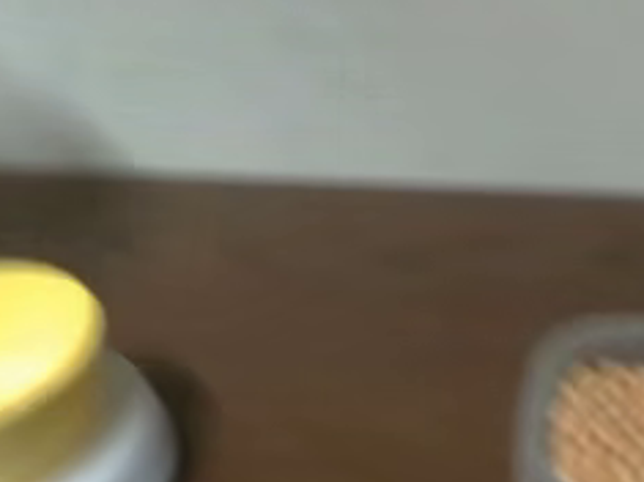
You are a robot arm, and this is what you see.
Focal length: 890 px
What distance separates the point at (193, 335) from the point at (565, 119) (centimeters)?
29.2 cm
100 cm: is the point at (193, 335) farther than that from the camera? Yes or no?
no
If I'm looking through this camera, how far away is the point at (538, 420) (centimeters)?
30.2 cm
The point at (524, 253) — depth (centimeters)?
53.9 cm
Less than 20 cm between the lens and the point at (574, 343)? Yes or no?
no
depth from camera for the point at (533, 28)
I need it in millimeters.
578 mm
